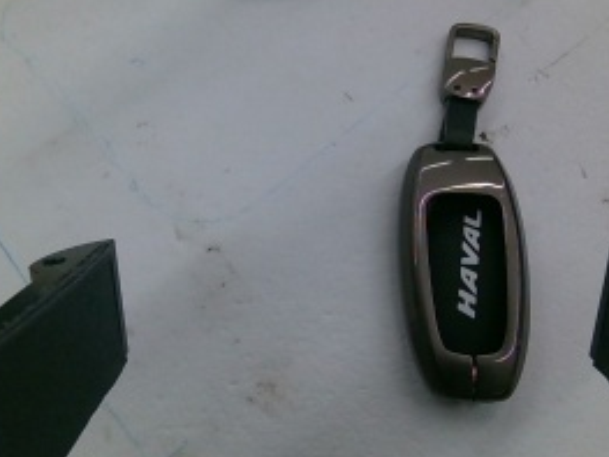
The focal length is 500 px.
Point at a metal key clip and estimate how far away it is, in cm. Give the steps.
Location: (468, 73)
Opposite edges: (445, 59), (495, 66)
Size in the image = √((495 − 445)² + (66 − 59)²) = 50 px
Physical size ≈ 2.0 cm
Depth = focal length × physical size ÷ size in the image = 500 × 2.0 ÷ 50 = 20.0 cm
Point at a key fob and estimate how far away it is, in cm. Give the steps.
Location: (461, 249)
Opposite edges: (401, 234), (519, 225)
Size in the image = √((519 − 401)² + (234 − 225)²) = 118 px
Physical size ≈ 3.9 cm
Depth = focal length × physical size ÷ size in the image = 500 × 3.9 ÷ 118 = 16.5 cm
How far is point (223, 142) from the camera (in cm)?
20.6
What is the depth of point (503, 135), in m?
0.200
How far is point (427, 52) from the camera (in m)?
0.218
